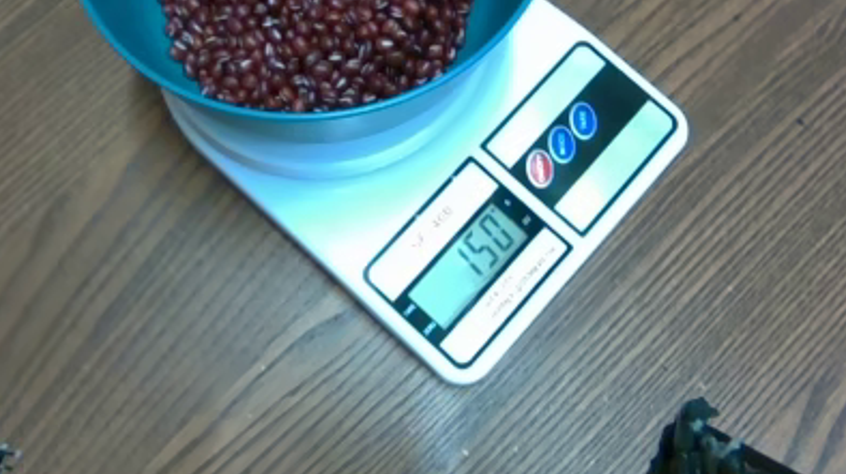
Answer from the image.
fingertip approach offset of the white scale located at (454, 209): 0.182 m
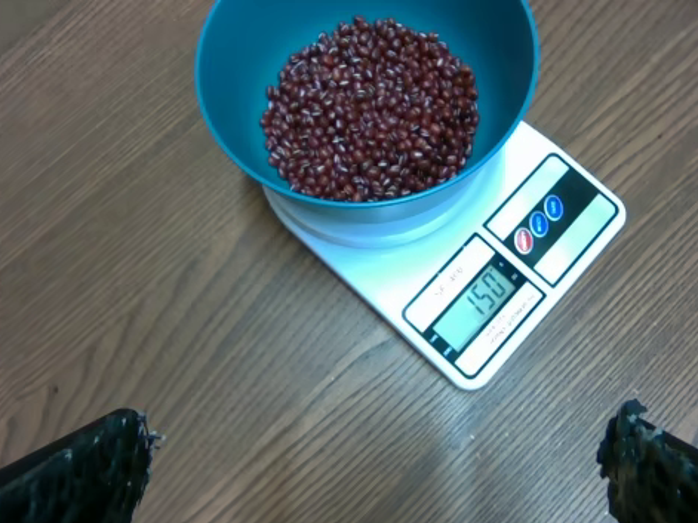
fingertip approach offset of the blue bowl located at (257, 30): 0.233 m
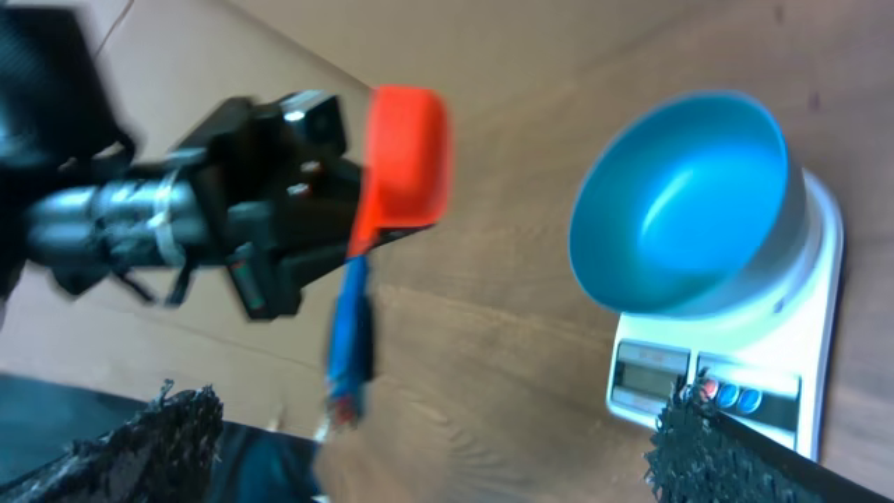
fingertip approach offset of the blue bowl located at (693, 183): 0.283 m
